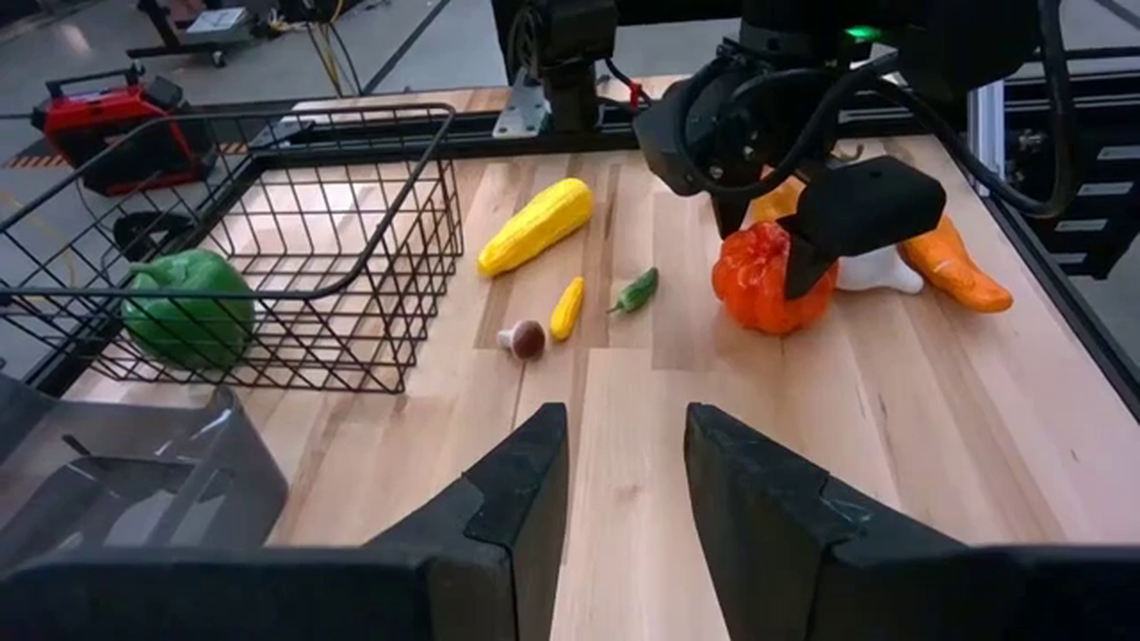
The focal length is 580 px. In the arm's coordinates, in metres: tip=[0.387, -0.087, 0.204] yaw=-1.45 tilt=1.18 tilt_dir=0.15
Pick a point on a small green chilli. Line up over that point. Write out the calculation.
Small green chilli: at (638, 291)
Going straight down, the gripper lands: below the picture
Error right in the picture ≈ 0.021 m
Error up in the picture ≈ 0.266 m
Picture right, in the arm's axes = (cos(yaw), sin(yaw)) = (cos(-1.45), sin(-1.45)) = (0.121, -0.993)
Picture up, in the arm's axes = (-sin(yaw), cos(yaw)) = (0.993, 0.121)
Move = error right × picture right + error up × picture up = 0.021 × (0.121, -0.993) + 0.266 × (0.993, 0.121) = (0.267, 0.011) m
Target = tip + move = (0.387, -0.087) + (0.267, 0.011) = (0.654, -0.076) m
Distance to move = √(0.267² + 0.011²) = 0.267 m
Already lined up (within 0.02 m)? 0.267 ≥ 0.02, so no
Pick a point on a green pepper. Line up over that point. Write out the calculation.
Green pepper: at (191, 332)
Going straight down, the gripper lands: below the picture
Error right in the picture ≈ -0.292 m
Error up in the picture ≈ 0.223 m
Picture right, in the arm's axes = (cos(yaw), sin(yaw)) = (cos(-1.45), sin(-1.45)) = (0.121, -0.993)
Picture up, in the arm's axes = (-sin(yaw), cos(yaw)) = (0.993, 0.121)
Move = error right × picture right + error up × picture up = -0.292 × (0.121, -0.993) + 0.223 × (0.993, 0.121) = (0.186, 0.317) m
Target = tip + move = (0.387, -0.087) + (0.186, 0.317) = (0.573, 0.230) m
Distance to move = √(0.186² + 0.317²) = 0.368 m
Already lined up (within 0.02 m)? 0.368 ≥ 0.02, so no
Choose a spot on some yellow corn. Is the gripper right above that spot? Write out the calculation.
Yellow corn: at (556, 212)
Going straight down, the gripper lands: below the picture
Error right in the picture ≈ -0.040 m
Error up in the picture ≈ 0.354 m
Picture right, in the arm's axes = (cos(yaw), sin(yaw)) = (cos(-1.45), sin(-1.45)) = (0.121, -0.993)
Picture up, in the arm's axes = (-sin(yaw), cos(yaw)) = (0.993, 0.121)
Move = error right × picture right + error up × picture up = -0.040 × (0.121, -0.993) + 0.354 × (0.993, 0.121) = (0.347, 0.083) m
Target = tip + move = (0.387, -0.087) + (0.347, 0.083) = (0.734, -0.004) m
Distance to move = √(0.347² + 0.083²) = 0.357 m
Lined up (within 0.02 m)? 0.357 ≥ 0.02, so no
